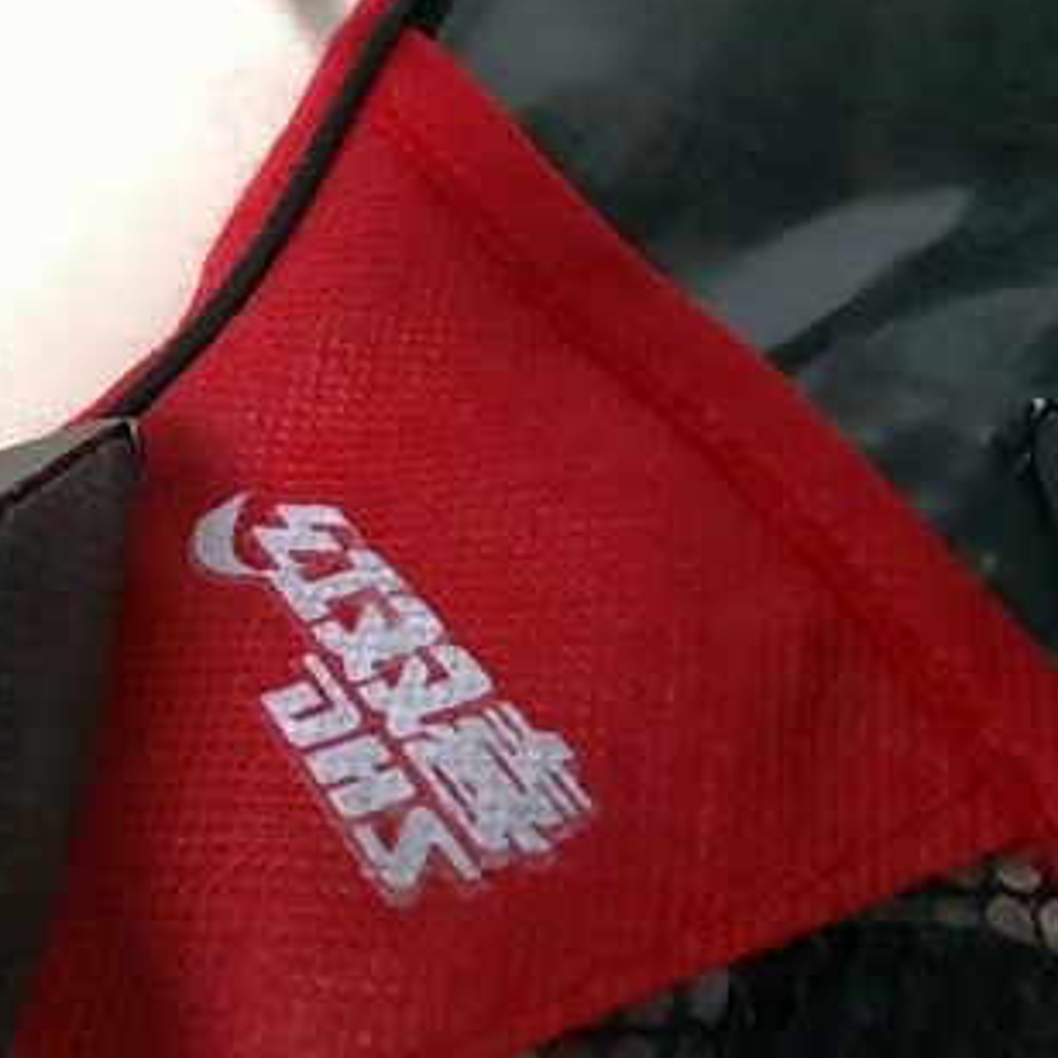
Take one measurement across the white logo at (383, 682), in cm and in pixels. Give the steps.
Physical size ≈ 1.3 cm
Edges: (285, 743), (452, 641)
Apparent size = √((452 − 285)² + (743 − 641)²) = 196 px
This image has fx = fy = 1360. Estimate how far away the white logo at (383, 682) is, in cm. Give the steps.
Distance = focal length × physical size ÷ apparent size = 1360 × 1.3 ÷ 196 = 9.0 cm
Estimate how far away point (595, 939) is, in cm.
8.3
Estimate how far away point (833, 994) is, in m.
0.082
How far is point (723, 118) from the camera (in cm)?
12.3
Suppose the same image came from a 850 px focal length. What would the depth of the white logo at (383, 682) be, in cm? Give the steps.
Distance = focal length × physical size ÷ apparent size = 850 × 1.3 ÷ 196 = 5.6 cm
